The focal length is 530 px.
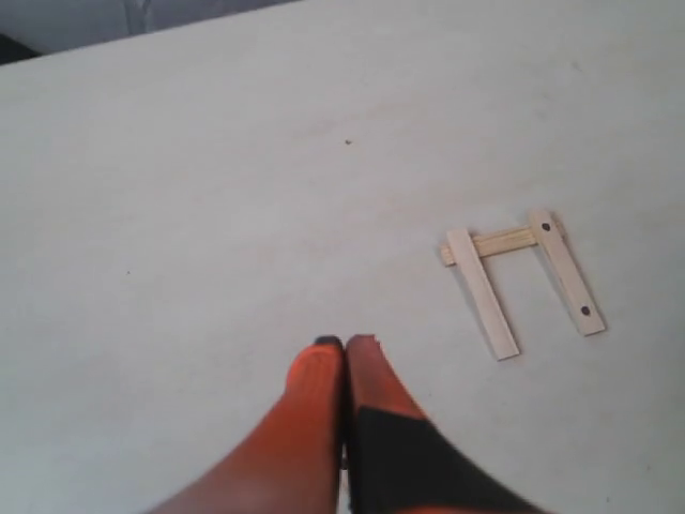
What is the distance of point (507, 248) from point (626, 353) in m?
0.12

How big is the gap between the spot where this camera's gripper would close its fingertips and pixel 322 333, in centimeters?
28.9

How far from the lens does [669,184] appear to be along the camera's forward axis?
1.583 feet

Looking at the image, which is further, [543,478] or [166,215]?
[166,215]

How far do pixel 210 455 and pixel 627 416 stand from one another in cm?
29.9

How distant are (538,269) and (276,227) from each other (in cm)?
22.0

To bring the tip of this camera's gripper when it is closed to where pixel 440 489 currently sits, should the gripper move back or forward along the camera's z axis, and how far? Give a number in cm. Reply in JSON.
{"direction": "back", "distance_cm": 5.6}

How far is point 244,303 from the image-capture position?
16.28 inches

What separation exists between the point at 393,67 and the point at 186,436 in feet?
1.26

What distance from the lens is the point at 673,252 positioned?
45.0cm

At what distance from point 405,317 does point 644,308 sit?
0.19 metres

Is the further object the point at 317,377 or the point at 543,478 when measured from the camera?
the point at 543,478

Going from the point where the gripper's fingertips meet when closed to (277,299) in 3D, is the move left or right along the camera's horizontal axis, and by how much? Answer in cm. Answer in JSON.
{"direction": "left", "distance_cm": 5.2}

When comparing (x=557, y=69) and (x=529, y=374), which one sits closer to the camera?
(x=529, y=374)

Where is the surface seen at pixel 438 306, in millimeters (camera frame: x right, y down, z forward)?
(77, 58, 419)

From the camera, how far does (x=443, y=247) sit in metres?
0.44

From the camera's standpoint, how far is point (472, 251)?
1.417 feet

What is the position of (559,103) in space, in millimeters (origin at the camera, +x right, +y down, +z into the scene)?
(214, -127, 522)

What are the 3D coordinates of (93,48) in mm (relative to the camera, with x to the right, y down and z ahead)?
(-245, -183, 527)

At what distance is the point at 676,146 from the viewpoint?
1.652 feet

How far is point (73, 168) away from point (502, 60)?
0.42 metres

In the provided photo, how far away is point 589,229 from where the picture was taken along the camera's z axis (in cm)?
45.7

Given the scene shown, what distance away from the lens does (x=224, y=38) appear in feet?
1.78

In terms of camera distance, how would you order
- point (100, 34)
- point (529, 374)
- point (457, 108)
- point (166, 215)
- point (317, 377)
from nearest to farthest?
1. point (317, 377)
2. point (529, 374)
3. point (166, 215)
4. point (457, 108)
5. point (100, 34)

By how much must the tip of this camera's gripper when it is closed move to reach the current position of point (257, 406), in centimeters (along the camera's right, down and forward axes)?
(-6.1, 9.2, 25.9)

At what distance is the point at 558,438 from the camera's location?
0.38m

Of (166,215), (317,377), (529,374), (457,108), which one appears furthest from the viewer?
(457,108)
